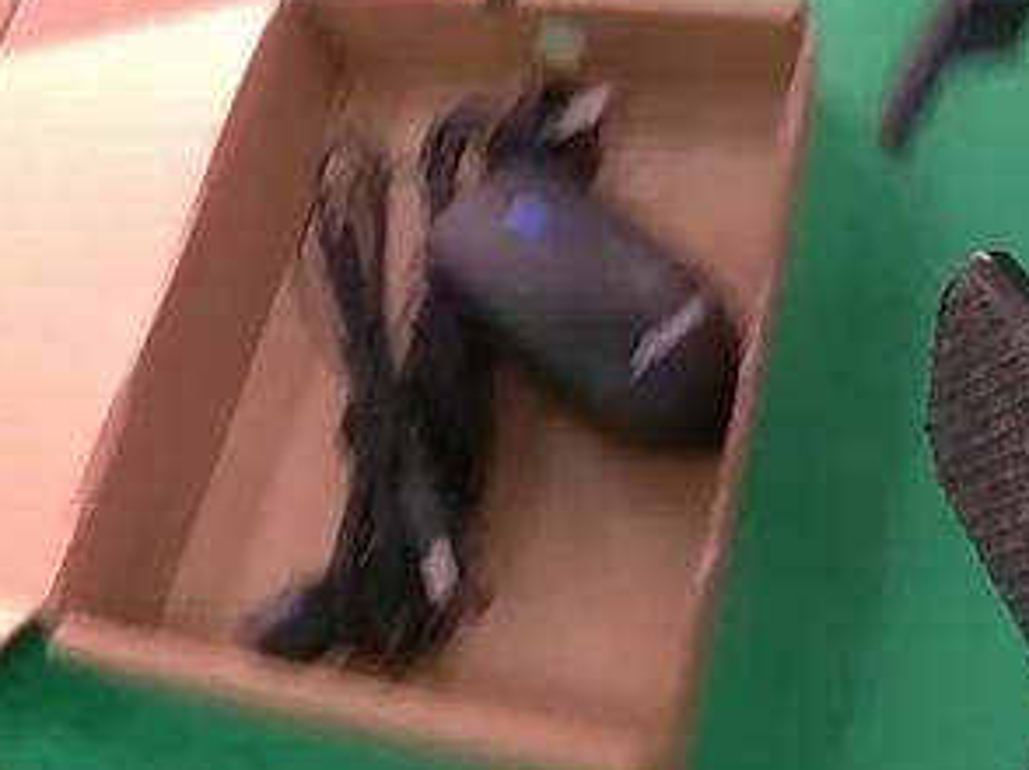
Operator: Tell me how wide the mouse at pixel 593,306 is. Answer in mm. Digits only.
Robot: 51
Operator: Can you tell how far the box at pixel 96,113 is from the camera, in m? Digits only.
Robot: 0.594
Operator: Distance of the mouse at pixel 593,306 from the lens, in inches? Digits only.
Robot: 17.7
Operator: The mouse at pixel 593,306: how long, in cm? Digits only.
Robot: 10.5
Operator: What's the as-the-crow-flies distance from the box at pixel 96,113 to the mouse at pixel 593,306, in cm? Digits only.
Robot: 23.4
